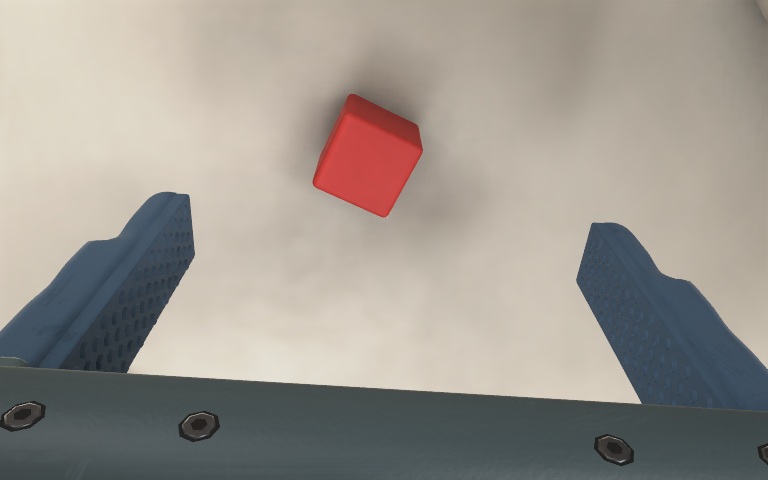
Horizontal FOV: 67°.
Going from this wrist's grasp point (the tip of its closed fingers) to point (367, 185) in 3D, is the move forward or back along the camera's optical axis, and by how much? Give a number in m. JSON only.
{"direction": "forward", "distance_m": 0.024}

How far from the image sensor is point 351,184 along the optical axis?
188 millimetres

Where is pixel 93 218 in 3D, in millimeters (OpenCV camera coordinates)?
(-113, -8, 225)

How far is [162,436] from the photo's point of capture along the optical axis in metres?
0.067

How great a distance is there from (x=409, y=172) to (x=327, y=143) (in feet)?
0.103

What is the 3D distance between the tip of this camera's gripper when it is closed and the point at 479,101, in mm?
70

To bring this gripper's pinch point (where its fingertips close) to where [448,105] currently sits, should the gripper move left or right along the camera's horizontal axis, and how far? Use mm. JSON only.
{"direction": "right", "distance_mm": 21}

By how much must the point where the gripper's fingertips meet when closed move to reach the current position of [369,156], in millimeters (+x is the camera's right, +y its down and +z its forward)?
(-6, -26, 20)

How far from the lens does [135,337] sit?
0.126 m

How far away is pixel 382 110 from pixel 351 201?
0.035 meters

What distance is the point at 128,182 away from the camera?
0.714 feet

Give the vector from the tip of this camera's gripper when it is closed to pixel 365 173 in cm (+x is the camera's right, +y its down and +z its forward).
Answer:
(-0.8, -2.1, 2.2)

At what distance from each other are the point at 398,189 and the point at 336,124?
0.030 m

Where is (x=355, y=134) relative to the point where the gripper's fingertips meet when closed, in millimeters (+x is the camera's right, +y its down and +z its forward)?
(-11, -33, 16)

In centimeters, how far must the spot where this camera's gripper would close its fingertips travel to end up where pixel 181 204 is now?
5.7

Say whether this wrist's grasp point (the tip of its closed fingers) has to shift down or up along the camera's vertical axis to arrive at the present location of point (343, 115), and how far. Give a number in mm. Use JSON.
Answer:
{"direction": "up", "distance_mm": 38}

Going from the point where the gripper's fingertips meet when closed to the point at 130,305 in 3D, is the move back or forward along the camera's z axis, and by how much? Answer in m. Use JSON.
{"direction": "back", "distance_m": 0.042}

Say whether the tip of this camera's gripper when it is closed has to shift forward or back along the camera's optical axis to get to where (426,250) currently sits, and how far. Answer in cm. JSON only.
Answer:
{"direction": "forward", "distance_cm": 6.7}

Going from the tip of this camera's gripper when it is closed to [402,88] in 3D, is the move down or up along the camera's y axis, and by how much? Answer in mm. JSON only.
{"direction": "up", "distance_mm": 53}

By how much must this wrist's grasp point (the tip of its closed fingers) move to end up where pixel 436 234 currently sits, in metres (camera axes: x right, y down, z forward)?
(0.019, -0.002, 0.064)
